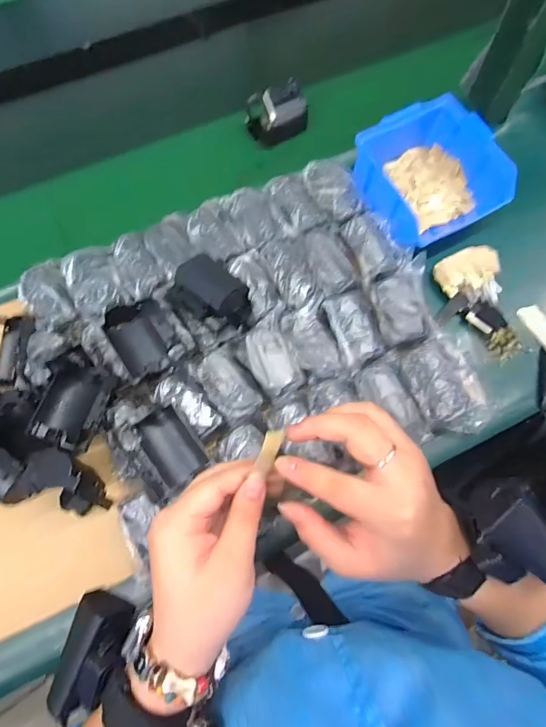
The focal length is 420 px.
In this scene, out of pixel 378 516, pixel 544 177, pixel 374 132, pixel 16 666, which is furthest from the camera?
pixel 544 177

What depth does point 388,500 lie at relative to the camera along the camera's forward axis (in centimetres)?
23.3

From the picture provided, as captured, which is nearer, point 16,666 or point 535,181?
point 16,666

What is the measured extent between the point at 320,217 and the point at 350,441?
0.272 m

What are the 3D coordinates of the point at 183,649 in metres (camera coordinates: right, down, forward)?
(-0.050, 0.160, 0.235)

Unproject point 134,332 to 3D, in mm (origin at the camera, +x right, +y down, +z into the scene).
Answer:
(-125, -29, 381)

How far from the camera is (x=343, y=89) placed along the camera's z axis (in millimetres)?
562

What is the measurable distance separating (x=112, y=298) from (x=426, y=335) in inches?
11.98

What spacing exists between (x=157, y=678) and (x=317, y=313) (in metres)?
0.296

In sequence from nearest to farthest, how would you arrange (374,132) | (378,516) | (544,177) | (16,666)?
(378,516)
(16,666)
(374,132)
(544,177)

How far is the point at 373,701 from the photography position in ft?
0.783

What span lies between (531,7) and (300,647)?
59.5cm

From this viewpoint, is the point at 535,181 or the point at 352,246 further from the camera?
the point at 535,181

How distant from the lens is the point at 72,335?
1.334 ft

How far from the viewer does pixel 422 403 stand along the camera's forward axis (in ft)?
1.240

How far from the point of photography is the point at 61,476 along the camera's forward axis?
0.322 m

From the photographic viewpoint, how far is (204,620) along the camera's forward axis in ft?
0.765

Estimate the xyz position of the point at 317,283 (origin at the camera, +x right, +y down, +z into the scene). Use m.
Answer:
(0.043, -0.077, 0.405)

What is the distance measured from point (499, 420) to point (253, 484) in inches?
10.86

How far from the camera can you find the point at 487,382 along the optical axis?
0.431 m

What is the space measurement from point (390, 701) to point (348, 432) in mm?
152

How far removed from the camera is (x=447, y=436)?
16.33 inches

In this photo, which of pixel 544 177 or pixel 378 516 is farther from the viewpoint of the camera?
pixel 544 177
